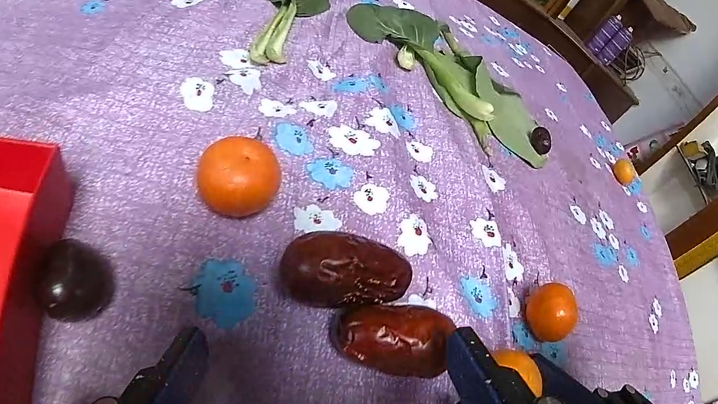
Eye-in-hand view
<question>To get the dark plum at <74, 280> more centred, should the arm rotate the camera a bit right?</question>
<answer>no</answer>
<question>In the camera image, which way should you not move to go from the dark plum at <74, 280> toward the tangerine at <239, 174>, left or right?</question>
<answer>left</answer>
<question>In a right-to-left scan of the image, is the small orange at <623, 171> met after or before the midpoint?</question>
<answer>before</answer>
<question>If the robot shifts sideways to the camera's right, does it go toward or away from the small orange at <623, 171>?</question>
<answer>toward</answer>
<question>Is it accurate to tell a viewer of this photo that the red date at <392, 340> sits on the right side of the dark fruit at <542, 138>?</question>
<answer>no</answer>
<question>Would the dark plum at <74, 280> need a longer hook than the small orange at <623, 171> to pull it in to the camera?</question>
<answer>no</answer>
